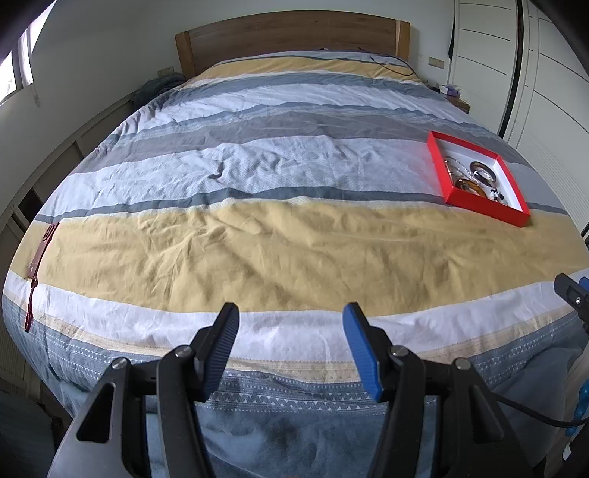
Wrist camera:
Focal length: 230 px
<question>Report the depth value at the spot at (327, 146).</question>
<answer>Estimated at 422 mm.</answer>
<question>What's the z-distance of the spot at (98, 186) from the camera?</question>
<answer>Roughly 403 mm.</answer>
<question>In terms of distance from the camera, does the spot at (106, 276) exceed the spot at (329, 60)? (yes/no)</question>
<answer>no</answer>
<question>The spot at (122, 290) further away than the spot at (408, 70)? (yes/no)</question>
<answer>no</answer>
<question>does the spot at (360, 202) sit further than 220 mm away from the lens
(yes/no)</question>
<answer>yes</answer>
